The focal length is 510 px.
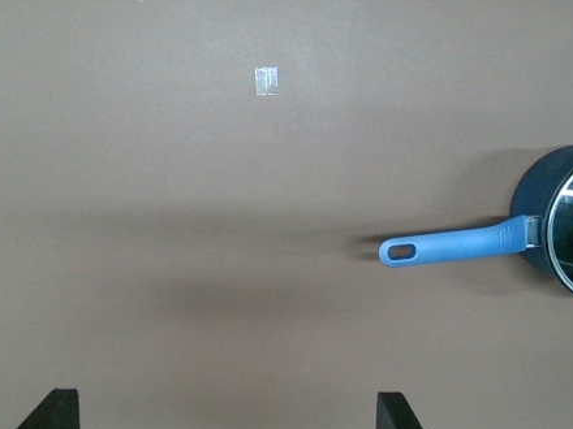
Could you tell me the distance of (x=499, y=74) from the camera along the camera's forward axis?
1.879 ft

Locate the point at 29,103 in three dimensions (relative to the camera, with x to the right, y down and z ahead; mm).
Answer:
(-283, -123, 538)

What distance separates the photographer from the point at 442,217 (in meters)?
0.60

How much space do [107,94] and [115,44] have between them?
0.05 m

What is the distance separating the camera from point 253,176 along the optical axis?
0.57 metres

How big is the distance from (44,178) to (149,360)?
0.25m

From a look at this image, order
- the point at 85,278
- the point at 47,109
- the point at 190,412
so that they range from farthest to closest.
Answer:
the point at 190,412, the point at 85,278, the point at 47,109

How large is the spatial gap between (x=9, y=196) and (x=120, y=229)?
129 millimetres

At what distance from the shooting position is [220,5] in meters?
0.54

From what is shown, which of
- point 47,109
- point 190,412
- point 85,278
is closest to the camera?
point 47,109

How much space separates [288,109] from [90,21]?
0.766ft

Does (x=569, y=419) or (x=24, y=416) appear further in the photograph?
(x=569, y=419)

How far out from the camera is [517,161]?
592 millimetres

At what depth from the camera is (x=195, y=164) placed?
1.852ft

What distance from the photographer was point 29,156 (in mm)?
546

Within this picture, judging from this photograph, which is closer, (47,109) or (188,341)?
(47,109)

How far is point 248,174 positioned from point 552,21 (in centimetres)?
37.8

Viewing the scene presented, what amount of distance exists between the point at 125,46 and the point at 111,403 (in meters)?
0.42

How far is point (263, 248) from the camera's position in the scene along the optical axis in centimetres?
58.7

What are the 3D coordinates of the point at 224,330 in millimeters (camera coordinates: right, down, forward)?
(-74, 139, 601)

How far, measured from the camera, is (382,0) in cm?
54.9

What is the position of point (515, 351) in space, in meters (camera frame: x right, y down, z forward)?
(0.281, 0.169, 0.633)

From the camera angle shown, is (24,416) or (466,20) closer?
(466,20)
